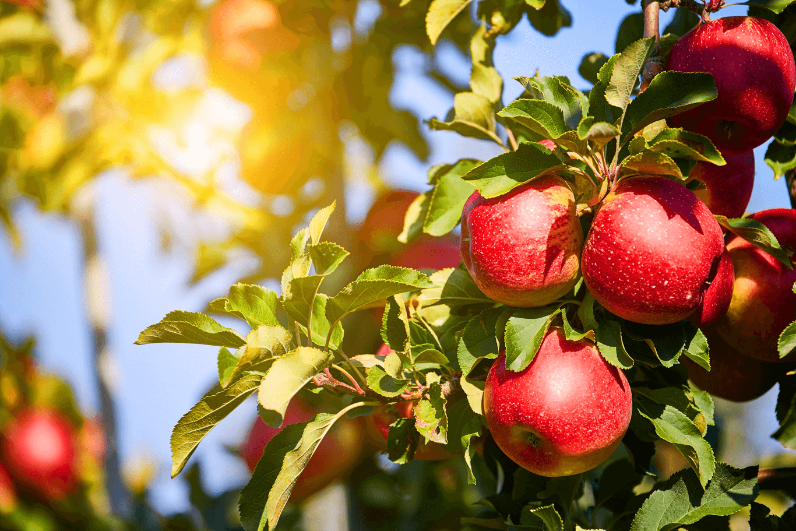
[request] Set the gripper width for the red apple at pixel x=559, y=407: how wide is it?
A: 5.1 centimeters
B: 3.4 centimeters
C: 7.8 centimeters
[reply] C
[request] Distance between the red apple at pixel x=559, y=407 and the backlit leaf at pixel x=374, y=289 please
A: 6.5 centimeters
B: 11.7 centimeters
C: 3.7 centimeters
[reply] B
